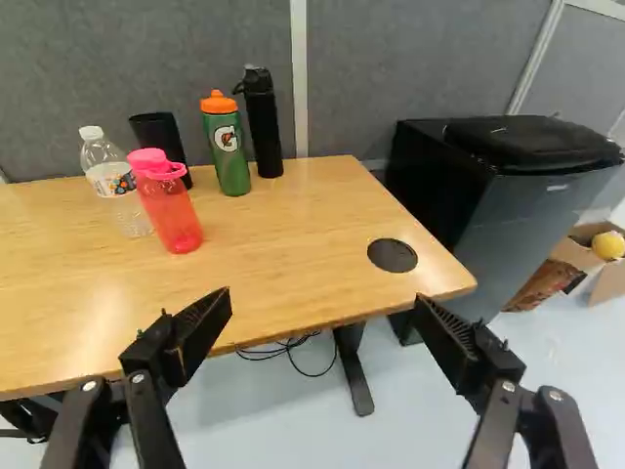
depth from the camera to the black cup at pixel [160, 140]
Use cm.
50.4 cm
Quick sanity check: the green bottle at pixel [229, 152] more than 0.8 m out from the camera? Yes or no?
no
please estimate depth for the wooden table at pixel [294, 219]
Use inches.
20.4 in
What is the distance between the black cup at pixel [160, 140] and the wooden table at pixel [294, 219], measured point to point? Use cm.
33.6 cm
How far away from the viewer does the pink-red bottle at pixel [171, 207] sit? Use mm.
363 mm
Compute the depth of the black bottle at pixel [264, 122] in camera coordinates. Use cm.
57.1 cm
